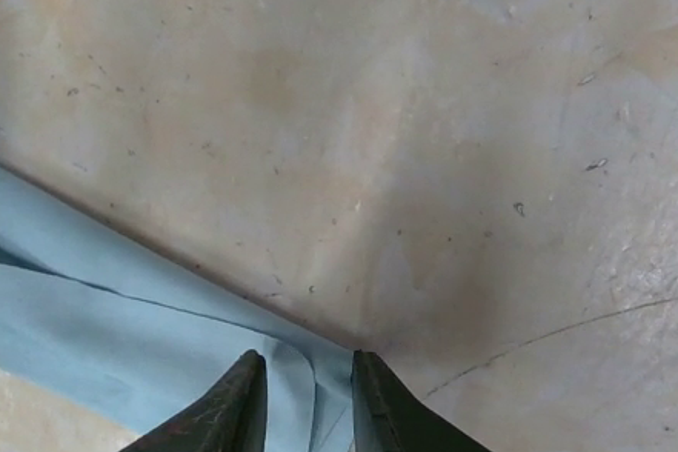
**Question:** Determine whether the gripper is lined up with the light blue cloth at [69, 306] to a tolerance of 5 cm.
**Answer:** No

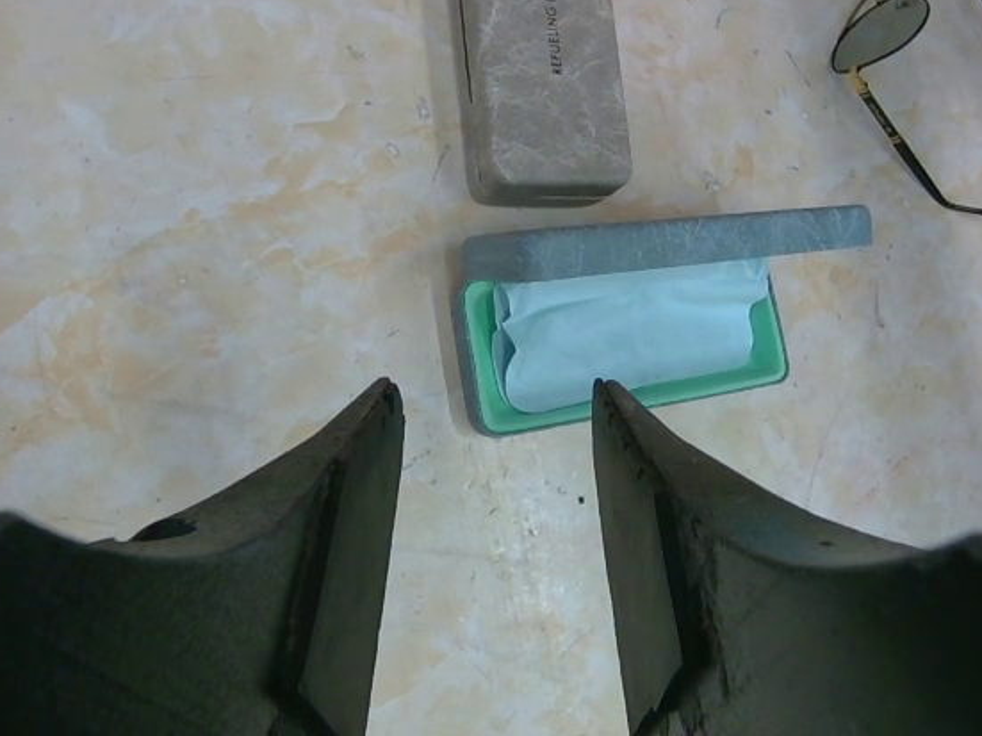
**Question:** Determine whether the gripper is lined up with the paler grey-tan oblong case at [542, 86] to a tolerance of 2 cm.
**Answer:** No

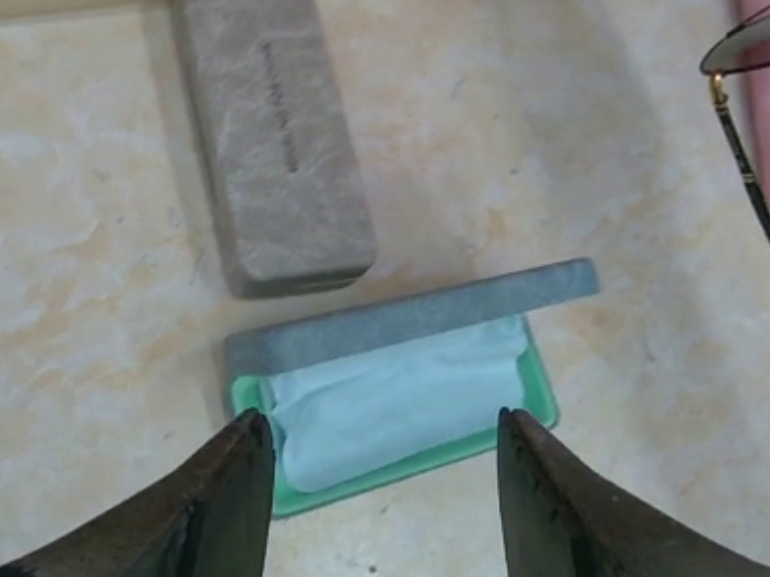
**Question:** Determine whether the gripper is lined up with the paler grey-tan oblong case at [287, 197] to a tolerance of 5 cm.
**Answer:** No

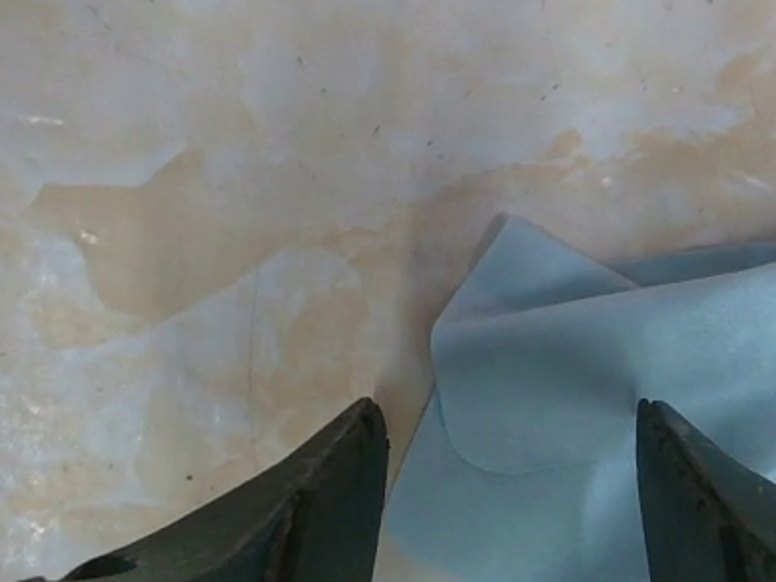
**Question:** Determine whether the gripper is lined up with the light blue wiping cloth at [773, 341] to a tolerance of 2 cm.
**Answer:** No

